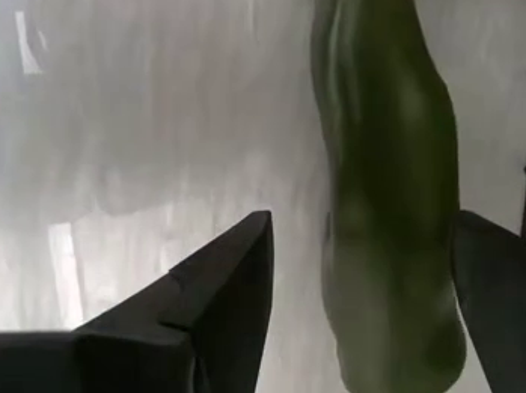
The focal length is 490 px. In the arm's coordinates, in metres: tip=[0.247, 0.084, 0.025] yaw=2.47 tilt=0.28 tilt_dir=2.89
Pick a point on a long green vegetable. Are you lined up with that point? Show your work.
Long green vegetable: pixel (386, 244)
Where the gripper would land: (360, 235)
Error right in the image: about 0.005 m
Error up in the image: about -0.002 m
Image right, in the arm's axes = (cos(yaw), sin(yaw)) = (cos(2.47), sin(2.47)) = (-0.783, 0.622)
Image up, in the arm's axes = (-sin(yaw), cos(yaw)) = (-0.622, -0.783)
Move = error right * image right + error up * image up = 0.005 * (-0.783, 0.622) + (-0.002) * (-0.622, -0.783) = (-0.003, 0.005) m
Goal = tip + move = (0.247, 0.084) + (-0.003, 0.005) = (0.244, 0.089) m
Length of the move = sqrt((-0.003)^2 + 0.005^2) = 0.006 m
Lined up (within 0.02 m)? 0.006 < 0.02, so yes
